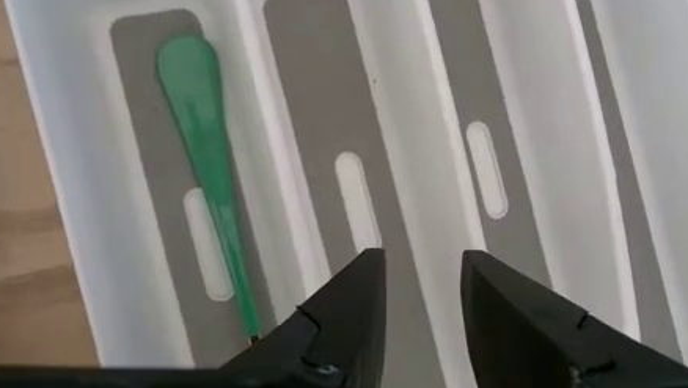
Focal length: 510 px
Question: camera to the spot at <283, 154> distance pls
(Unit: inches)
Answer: It's about 6.7 inches away.

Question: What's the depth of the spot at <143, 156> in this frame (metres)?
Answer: I'd estimate 0.192 metres.

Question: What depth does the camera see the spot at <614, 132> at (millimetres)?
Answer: 237 millimetres from the camera.

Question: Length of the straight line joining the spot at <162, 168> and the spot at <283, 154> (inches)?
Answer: It's about 2.1 inches.

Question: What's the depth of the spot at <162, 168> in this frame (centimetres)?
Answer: Estimated at 19.4 centimetres.

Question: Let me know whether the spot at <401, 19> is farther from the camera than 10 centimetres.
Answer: yes

